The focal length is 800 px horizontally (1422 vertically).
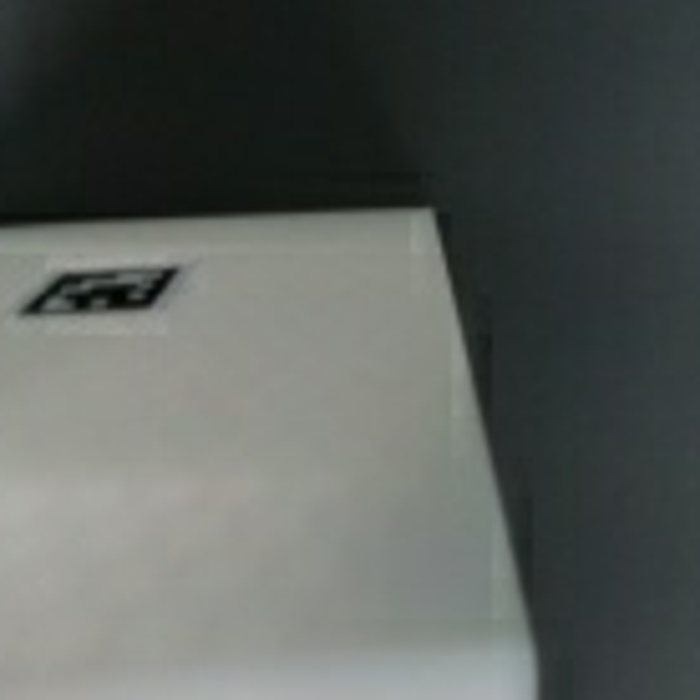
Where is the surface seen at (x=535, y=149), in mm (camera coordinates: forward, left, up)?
(172, -40, 25)

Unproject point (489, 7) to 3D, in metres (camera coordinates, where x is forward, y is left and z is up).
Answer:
(0.168, -0.029, 0.041)

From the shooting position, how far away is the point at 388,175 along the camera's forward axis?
6.84 inches

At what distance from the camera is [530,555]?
0.18 metres

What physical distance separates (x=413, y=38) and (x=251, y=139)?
0.120ft

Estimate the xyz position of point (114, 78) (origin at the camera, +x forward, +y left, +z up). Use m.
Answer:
(0.173, 0.049, 0.032)

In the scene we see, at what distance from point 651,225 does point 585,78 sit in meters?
0.02

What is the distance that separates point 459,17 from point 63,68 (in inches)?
3.25

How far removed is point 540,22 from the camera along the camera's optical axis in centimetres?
16.8

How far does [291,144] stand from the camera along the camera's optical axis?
17.3 cm

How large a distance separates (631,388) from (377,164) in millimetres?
64

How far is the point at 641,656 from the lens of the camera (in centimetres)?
18.6

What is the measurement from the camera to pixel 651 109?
0.17m

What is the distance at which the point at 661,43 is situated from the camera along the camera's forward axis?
168mm

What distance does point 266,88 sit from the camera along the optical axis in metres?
0.17

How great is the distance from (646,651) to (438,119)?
0.285ft

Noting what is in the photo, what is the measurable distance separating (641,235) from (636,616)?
0.168 ft

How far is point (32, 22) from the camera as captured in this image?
17.2 cm
